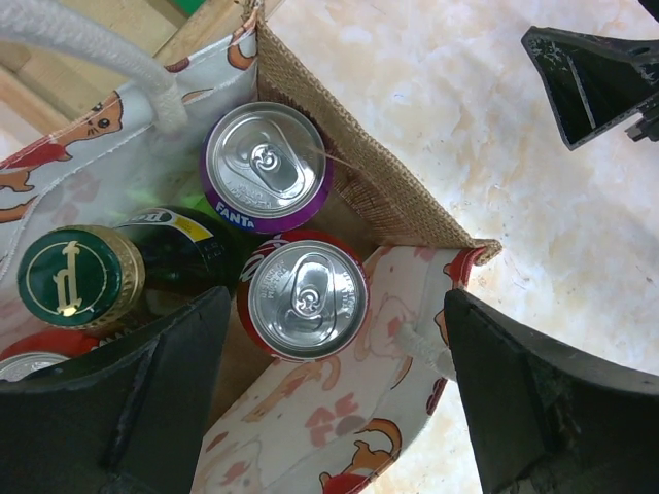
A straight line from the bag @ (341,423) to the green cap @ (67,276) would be 5in long.
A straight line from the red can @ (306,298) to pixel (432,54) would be 10in long.
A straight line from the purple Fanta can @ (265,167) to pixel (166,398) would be 4in long.
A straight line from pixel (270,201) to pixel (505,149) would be 9in long.
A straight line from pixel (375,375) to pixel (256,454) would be 3in long.
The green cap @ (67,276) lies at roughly 4in from the camera.
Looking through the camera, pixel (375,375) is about 8in away.
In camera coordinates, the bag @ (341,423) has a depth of 7in.
